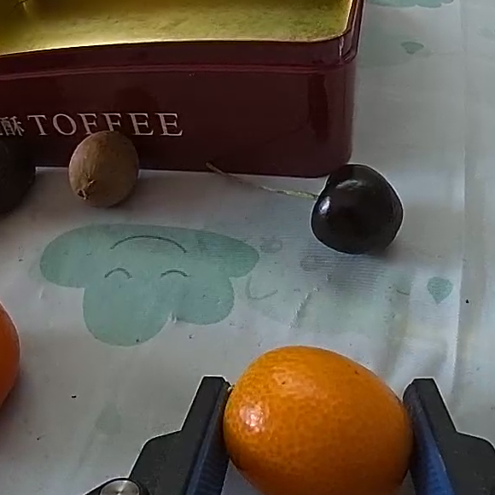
What width must the gripper clear to close on the dark cherry @ (359, 213) (centimeters)?
2.4 cm, roughly.
Camera distance of the small orange @ (317, 428) (centimeters)?
Looks like 9.3 cm.
Give the depth of the dark cherry @ (359, 213) relative to the camera. Use centimeters.
14.6 cm, roughly.
